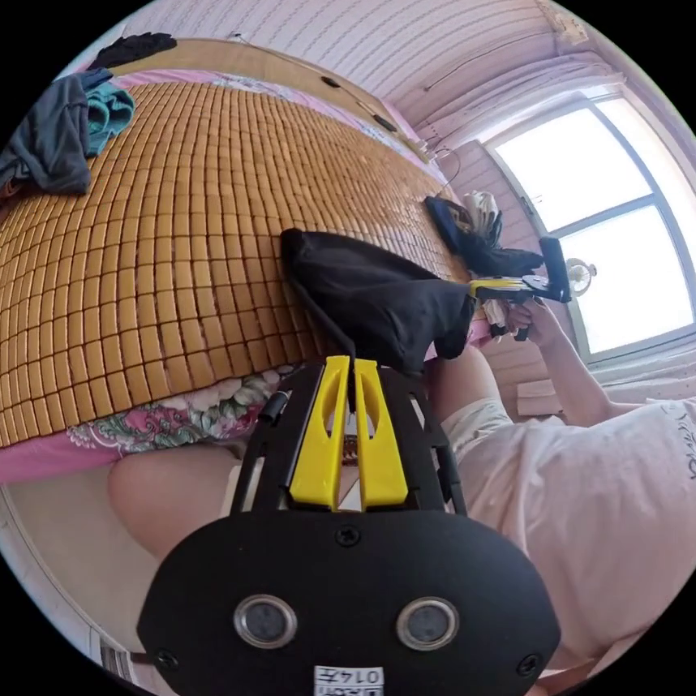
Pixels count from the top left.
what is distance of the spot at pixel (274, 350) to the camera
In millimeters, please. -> 349 millimeters
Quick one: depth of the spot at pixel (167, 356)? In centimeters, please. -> 24.9 centimeters
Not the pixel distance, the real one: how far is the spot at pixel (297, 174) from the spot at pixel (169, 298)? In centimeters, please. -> 46.1 centimeters
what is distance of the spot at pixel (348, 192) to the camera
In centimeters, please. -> 59.3 centimeters
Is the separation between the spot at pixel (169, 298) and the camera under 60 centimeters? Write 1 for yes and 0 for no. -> 1
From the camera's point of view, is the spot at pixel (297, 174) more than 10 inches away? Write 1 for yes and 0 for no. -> 1
